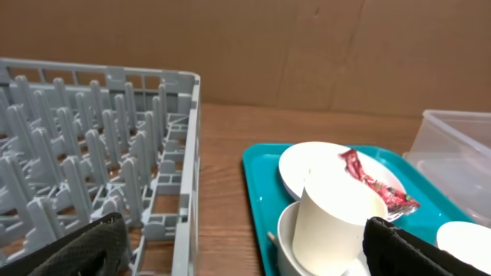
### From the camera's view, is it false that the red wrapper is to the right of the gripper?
no

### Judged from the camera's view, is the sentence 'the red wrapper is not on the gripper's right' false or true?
false

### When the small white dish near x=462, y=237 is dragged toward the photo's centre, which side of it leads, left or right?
left

